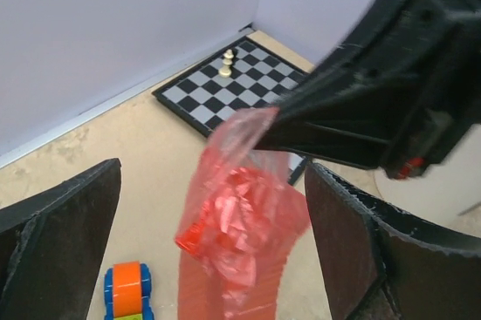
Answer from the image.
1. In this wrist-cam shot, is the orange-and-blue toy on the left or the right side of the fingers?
Left, as far as I can tell.
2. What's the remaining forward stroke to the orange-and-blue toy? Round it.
It's 3 cm.
